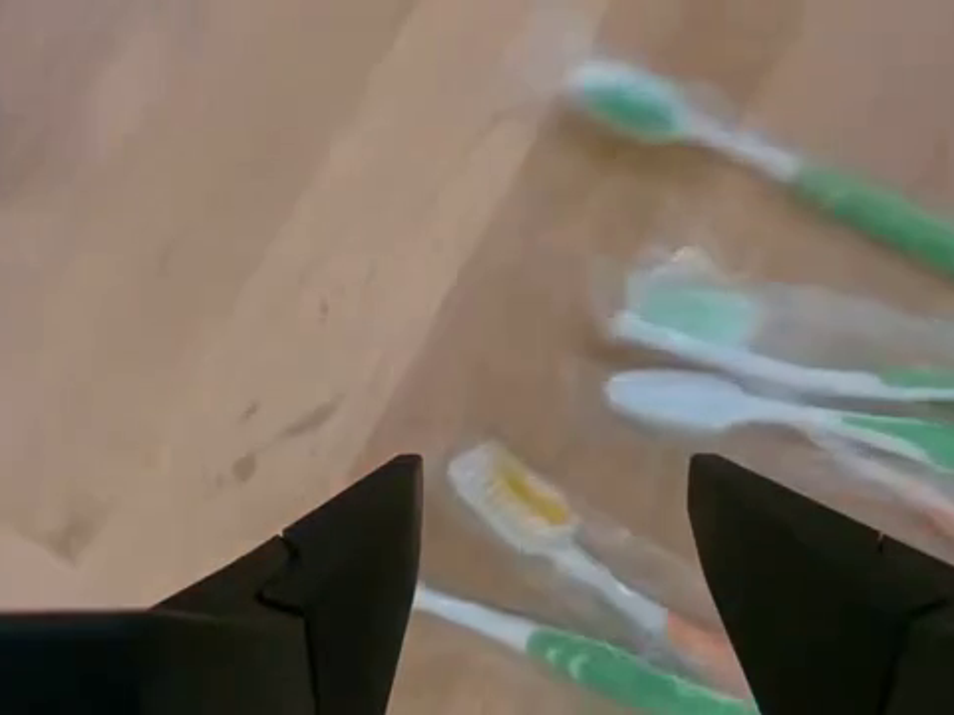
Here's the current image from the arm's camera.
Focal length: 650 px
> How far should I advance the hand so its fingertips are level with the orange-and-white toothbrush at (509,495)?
The orange-and-white toothbrush at (509,495) is 4.4 centimetres ahead.
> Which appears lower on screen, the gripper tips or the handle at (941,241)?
The gripper tips are lower in the image.
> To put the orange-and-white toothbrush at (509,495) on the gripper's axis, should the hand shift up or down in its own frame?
It's down.
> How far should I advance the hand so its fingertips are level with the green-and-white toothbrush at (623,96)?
The green-and-white toothbrush at (623,96) is 9.2 centimetres ahead.
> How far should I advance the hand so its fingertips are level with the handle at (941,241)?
The handle at (941,241) is 7.7 centimetres ahead.
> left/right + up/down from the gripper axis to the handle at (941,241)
Go 11.0 centimetres to the right and 2.8 centimetres up.
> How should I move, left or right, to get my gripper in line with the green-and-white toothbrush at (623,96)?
Right, no doubt.
